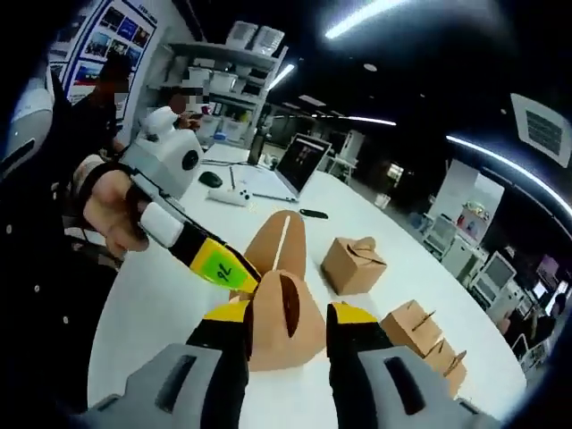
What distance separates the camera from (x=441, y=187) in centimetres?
383.9

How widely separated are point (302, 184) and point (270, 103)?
5978 mm

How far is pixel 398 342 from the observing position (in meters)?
0.195

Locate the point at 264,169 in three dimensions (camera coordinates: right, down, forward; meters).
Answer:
(-0.139, -0.256, 1.020)

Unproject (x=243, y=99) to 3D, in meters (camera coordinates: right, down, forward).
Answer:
(-0.519, -1.293, 1.773)

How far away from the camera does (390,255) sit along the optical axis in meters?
0.614

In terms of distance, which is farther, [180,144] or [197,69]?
[197,69]

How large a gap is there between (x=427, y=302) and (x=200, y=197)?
29.61 inches

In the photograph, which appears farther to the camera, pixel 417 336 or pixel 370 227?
pixel 370 227

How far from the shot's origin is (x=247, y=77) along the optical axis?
262.7 centimetres

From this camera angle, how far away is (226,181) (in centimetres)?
70.1

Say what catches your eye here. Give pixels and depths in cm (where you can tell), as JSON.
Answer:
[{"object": "white table", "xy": [162, 295], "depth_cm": 21.3}, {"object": "open box", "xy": [279, 317]}, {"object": "lone closed box", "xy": [352, 264], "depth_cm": 33.3}, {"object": "dark phone", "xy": [312, 214], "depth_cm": 66.3}, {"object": "white controller", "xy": [235, 197], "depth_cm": 53.5}, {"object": "laptop", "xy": [294, 165], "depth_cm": 83.9}]

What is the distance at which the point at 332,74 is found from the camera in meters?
3.085

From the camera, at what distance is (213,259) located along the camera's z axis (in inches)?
4.53

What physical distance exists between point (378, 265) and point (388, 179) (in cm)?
539.9

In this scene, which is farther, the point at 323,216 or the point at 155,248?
the point at 323,216

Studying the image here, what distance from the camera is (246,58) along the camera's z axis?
5.493 ft

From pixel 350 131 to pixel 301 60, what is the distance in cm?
307.5
